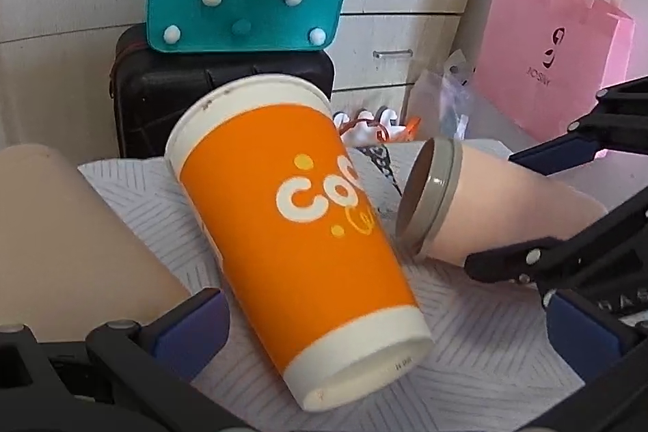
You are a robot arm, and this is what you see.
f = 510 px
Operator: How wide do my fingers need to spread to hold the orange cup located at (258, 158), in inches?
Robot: 2.6
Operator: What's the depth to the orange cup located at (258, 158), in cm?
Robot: 20.4
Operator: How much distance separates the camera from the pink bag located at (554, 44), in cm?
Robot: 83.6
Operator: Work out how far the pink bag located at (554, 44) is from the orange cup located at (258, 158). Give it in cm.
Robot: 75.5
